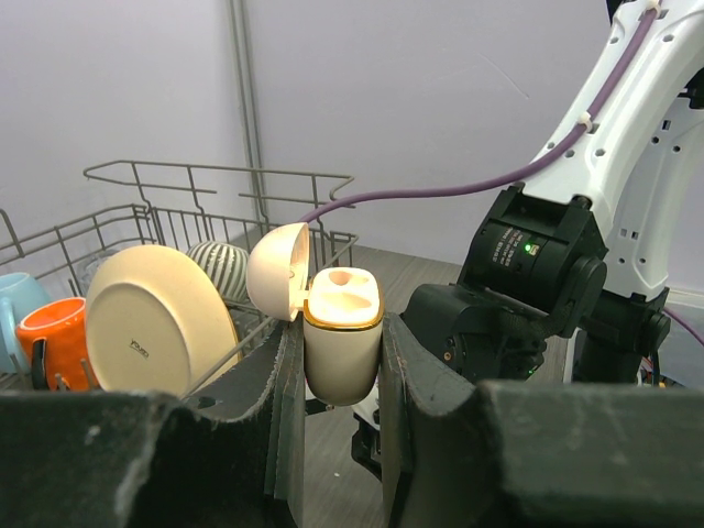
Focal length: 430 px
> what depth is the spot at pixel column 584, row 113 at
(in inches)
Around 11.5 inches
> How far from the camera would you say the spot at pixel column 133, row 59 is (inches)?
Around 28.4 inches
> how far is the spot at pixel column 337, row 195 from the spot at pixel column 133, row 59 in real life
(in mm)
Around 455 millimeters
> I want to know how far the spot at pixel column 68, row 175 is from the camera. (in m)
Around 0.660 meters
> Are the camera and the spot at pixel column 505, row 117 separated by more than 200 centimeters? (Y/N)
N
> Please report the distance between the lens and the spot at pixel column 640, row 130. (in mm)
Around 288 millimeters
